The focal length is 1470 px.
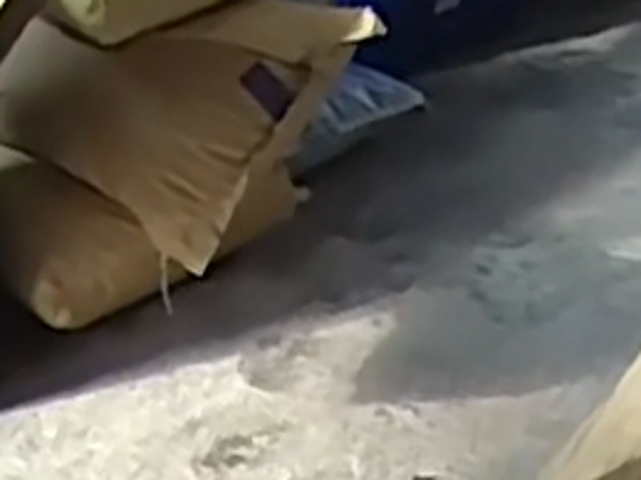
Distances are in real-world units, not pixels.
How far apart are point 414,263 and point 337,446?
51.1 cm

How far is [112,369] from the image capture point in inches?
84.44

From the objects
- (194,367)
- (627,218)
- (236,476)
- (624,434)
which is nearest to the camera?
(624,434)

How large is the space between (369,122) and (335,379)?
849mm

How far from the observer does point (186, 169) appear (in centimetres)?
217.7

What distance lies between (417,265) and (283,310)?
0.739ft

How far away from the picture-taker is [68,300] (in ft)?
7.178

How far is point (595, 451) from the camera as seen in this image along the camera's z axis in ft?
3.818

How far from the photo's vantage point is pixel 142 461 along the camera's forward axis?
6.319 feet

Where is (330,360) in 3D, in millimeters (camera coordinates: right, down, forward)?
(13, 174, 2157)

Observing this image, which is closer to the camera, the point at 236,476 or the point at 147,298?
the point at 236,476

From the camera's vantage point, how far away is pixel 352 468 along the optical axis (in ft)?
6.111

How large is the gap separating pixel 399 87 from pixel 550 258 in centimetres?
69.2

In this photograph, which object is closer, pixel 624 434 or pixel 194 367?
pixel 624 434

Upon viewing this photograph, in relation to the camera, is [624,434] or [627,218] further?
[627,218]

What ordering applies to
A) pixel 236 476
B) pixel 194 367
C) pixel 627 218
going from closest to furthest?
pixel 236 476, pixel 194 367, pixel 627 218

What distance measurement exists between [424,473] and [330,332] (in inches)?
15.76

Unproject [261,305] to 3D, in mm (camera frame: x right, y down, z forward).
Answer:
(-92, 101, 2272)

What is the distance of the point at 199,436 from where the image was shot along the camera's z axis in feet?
6.511

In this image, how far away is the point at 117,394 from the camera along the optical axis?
6.892ft

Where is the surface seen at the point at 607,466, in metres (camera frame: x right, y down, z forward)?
(0.217, 0.172, 1.165)

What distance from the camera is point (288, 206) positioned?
2381 millimetres

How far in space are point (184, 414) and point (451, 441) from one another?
1.200 ft
